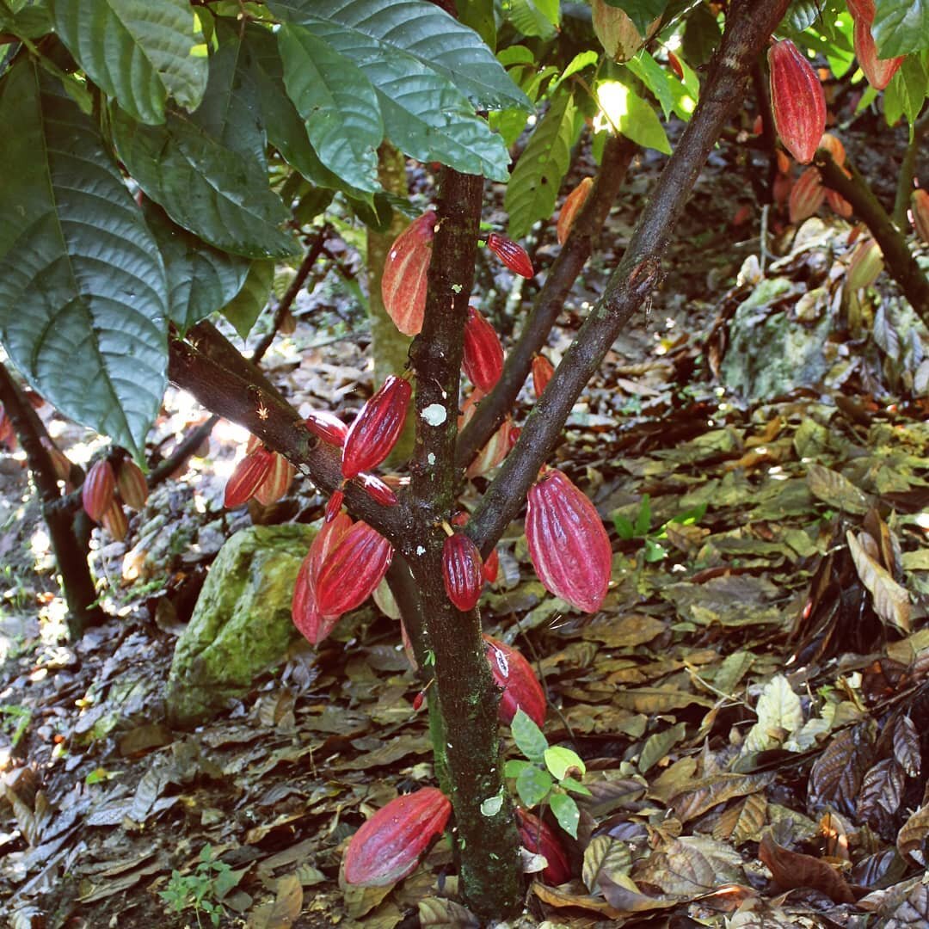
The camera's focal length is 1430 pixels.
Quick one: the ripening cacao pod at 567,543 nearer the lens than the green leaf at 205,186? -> no
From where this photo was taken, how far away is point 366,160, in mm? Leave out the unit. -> 1334
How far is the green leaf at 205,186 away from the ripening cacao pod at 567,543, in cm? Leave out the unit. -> 62.7
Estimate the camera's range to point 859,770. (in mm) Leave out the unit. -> 2049
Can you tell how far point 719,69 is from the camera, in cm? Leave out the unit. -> 156.9
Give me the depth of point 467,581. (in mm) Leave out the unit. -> 1650
